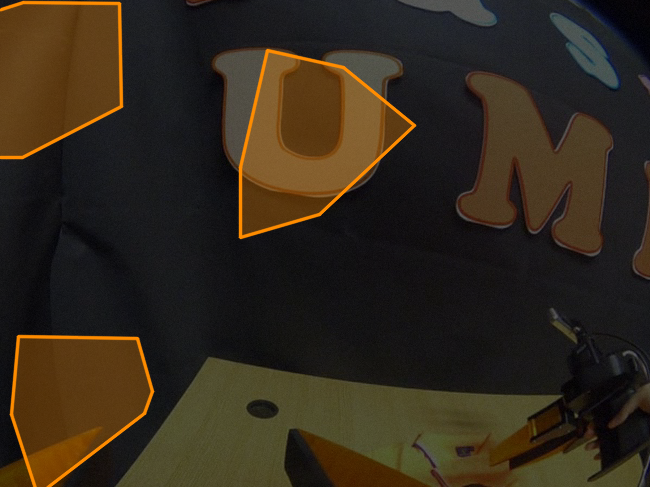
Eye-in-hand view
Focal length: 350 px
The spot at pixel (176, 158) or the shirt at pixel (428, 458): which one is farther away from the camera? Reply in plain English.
The spot at pixel (176, 158) is further away.
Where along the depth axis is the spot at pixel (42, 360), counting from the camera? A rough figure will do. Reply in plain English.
About 45 cm.
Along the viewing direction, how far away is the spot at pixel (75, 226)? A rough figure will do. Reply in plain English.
That's 52 cm.
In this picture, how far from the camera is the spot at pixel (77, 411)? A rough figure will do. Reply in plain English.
Estimated at 51 cm.
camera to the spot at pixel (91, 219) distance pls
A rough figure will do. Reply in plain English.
Close to 53 cm.
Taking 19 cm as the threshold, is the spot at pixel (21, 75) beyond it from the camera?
Yes
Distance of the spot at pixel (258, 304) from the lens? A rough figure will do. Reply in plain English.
It's about 68 cm away.
